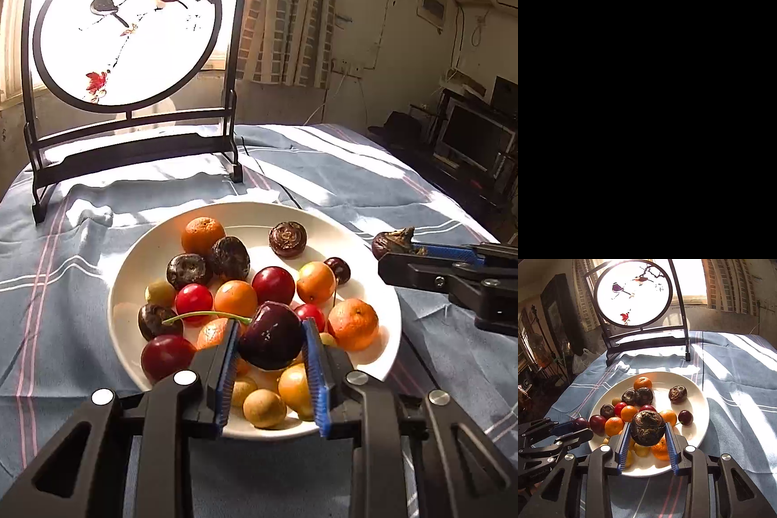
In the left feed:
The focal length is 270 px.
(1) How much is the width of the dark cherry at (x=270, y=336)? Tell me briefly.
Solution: 24 mm
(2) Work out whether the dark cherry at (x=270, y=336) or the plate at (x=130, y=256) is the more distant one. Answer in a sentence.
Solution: The plate, it's more distant.
